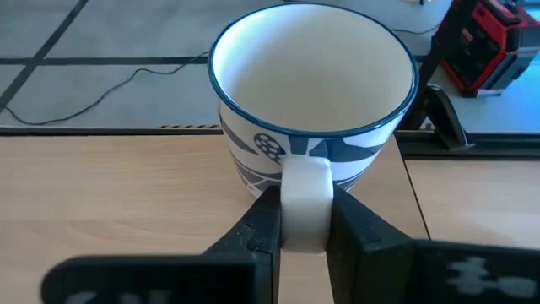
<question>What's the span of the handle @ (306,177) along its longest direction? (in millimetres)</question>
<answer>32 millimetres.</answer>
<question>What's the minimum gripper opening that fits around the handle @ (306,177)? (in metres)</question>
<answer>0.016 metres.</answer>
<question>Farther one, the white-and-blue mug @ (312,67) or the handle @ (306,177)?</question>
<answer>The white-and-blue mug.</answer>
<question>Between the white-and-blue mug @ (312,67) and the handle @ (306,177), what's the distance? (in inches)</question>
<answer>3.0 inches.</answer>
